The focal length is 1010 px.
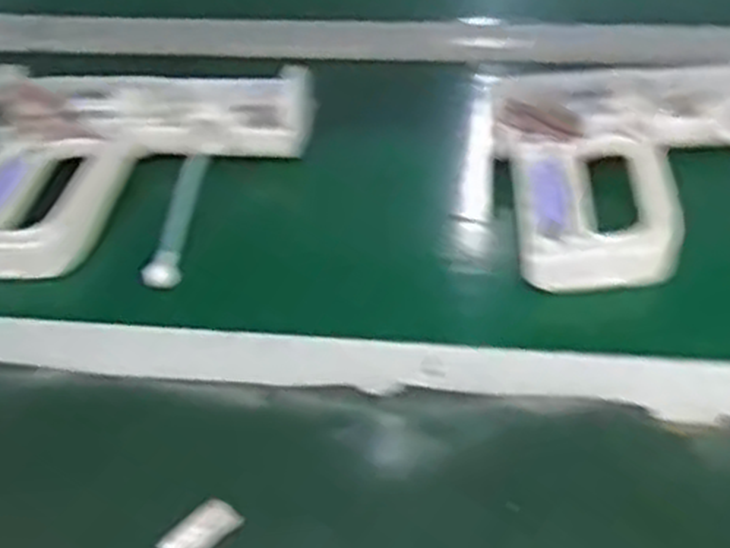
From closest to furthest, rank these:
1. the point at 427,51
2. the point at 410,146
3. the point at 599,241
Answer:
the point at 599,241 < the point at 410,146 < the point at 427,51

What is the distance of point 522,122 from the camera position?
634mm

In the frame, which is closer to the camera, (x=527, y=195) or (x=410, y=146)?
(x=527, y=195)

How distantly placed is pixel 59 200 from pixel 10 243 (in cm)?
5.0

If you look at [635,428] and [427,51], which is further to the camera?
[427,51]

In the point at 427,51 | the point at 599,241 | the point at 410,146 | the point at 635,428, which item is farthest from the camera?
the point at 427,51

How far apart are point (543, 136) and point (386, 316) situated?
0.788 ft

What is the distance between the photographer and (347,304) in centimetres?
79.2

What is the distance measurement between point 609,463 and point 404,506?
0.318 feet

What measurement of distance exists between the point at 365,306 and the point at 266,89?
222 mm

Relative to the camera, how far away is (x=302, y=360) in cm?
54.6

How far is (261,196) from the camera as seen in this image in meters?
0.686

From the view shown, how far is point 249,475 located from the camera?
482mm

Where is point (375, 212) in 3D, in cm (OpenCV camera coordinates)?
(0.8, -4.7, 77.8)

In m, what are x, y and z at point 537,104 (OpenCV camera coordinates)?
(0.107, -0.105, 0.625)

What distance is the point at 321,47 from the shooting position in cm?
84.5

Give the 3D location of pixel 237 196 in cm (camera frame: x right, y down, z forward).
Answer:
(-8.4, -5.1, 66.9)

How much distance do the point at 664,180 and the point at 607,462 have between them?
219mm

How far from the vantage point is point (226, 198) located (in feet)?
2.162

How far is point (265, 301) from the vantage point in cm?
73.7

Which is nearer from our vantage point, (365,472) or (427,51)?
(365,472)

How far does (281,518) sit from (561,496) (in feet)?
0.438

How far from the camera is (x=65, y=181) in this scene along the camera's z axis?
64.3cm
